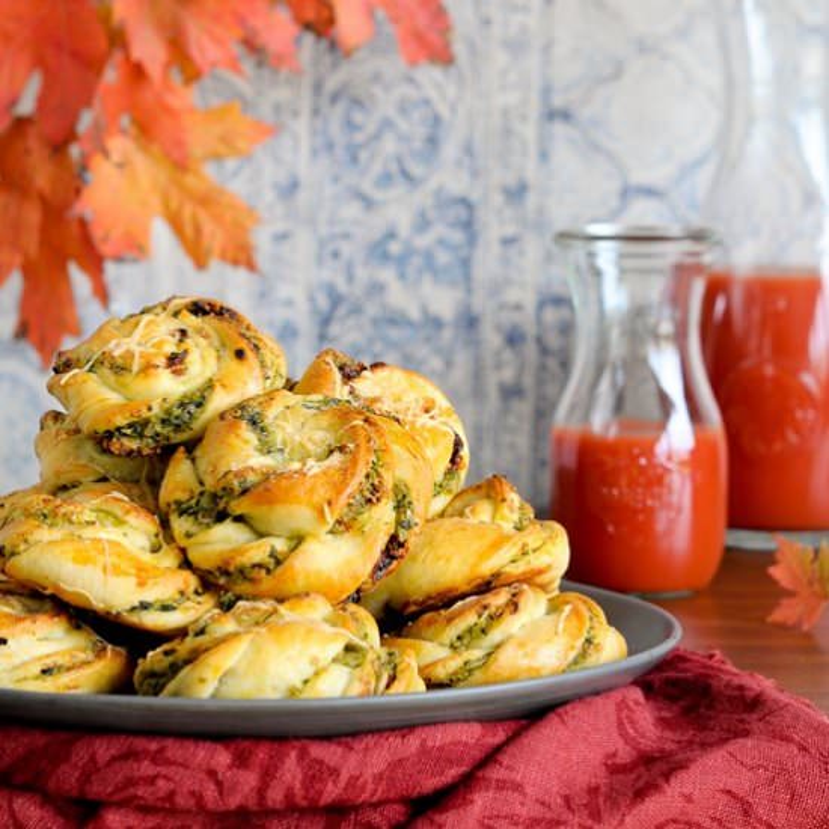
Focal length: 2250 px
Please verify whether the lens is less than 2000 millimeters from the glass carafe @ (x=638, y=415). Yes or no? yes
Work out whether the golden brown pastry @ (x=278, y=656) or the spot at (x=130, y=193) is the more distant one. the spot at (x=130, y=193)
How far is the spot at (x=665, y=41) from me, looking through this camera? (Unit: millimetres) 1078 millimeters
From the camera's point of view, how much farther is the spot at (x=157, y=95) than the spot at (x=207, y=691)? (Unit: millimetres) 387 millimeters
